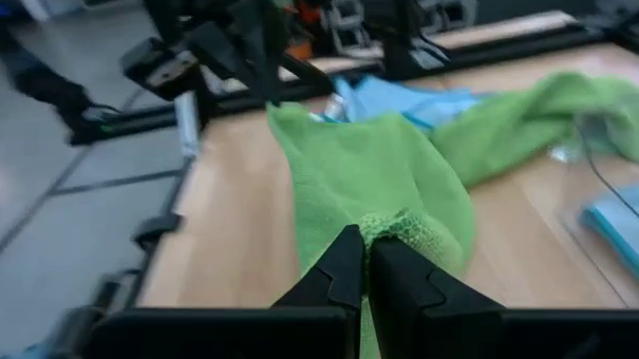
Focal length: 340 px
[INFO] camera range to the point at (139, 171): 2073 mm
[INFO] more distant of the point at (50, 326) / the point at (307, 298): The point at (50, 326)
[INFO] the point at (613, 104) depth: 361 mm
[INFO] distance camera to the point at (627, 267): 273 mm
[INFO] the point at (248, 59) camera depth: 257 mm
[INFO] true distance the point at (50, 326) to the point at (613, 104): 1779 mm
